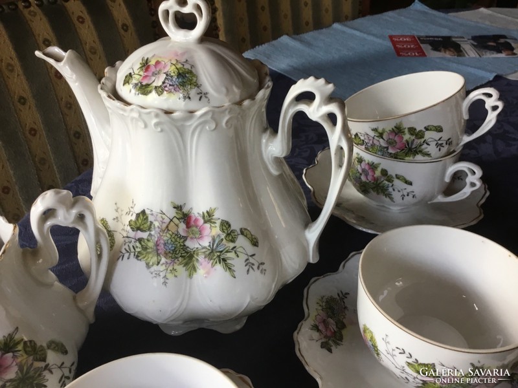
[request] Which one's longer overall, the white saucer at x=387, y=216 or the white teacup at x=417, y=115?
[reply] The white saucer.
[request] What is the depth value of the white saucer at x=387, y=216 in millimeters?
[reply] 578 mm.
